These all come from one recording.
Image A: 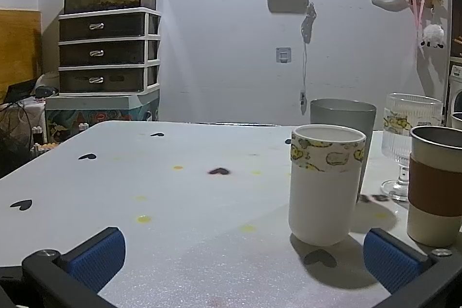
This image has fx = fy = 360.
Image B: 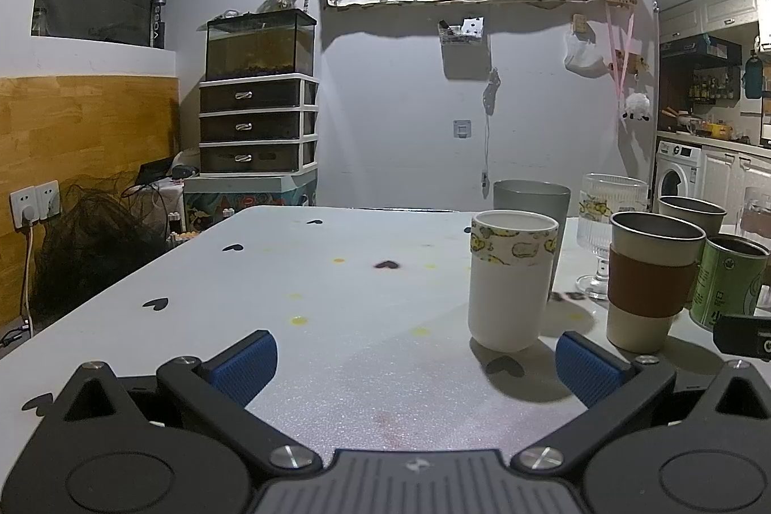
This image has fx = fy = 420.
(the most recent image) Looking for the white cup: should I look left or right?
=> Right
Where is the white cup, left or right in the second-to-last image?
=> Right
